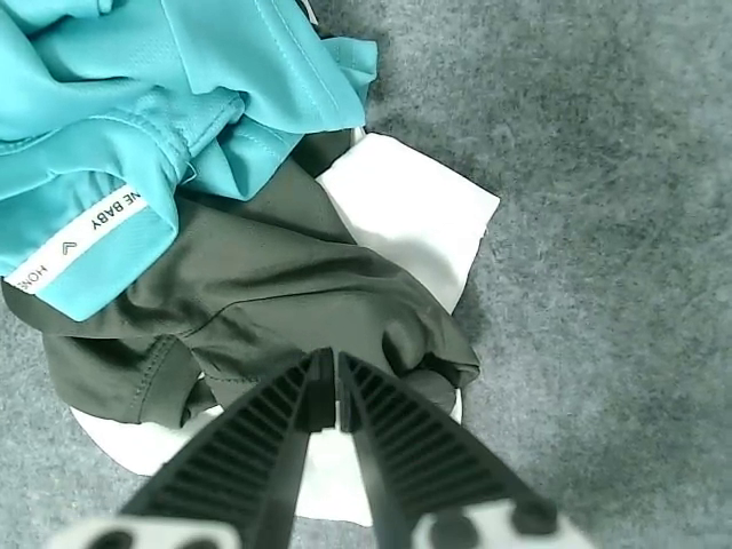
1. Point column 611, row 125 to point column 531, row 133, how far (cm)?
3.5 cm
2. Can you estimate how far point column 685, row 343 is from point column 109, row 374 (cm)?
25.7 cm
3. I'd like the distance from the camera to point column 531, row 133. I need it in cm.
23.7 cm
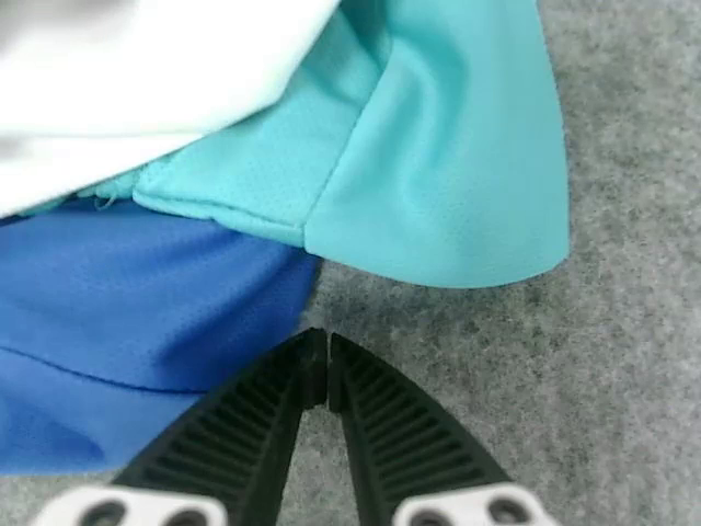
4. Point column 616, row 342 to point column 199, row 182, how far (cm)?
12.1 cm
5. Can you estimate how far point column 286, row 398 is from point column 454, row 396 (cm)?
5.5 cm
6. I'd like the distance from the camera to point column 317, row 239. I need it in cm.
11.9 cm
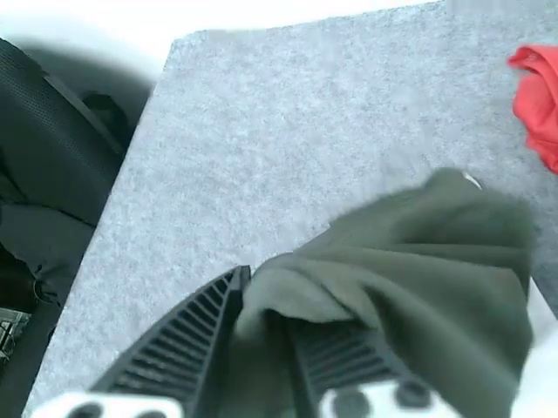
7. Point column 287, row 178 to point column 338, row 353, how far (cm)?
28.8 cm
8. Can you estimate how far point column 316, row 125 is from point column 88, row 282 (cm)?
28.9 cm
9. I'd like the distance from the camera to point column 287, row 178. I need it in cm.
37.2 cm
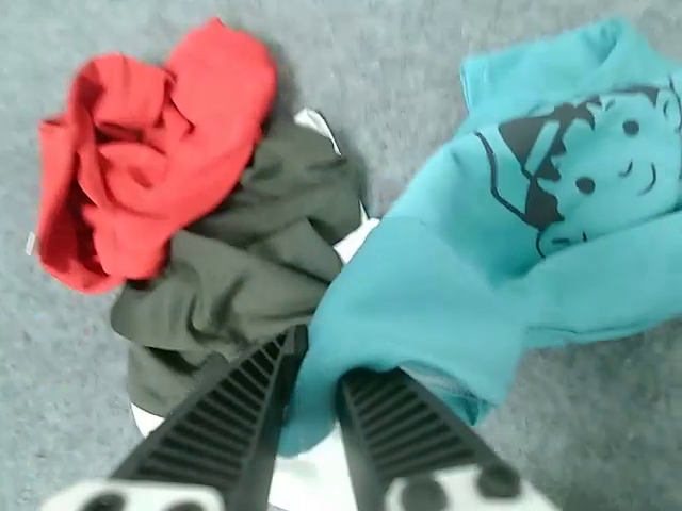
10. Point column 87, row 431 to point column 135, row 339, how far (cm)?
11.9 cm
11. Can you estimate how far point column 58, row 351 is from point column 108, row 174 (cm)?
13.8 cm
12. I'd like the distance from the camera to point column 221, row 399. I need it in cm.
9.9 cm
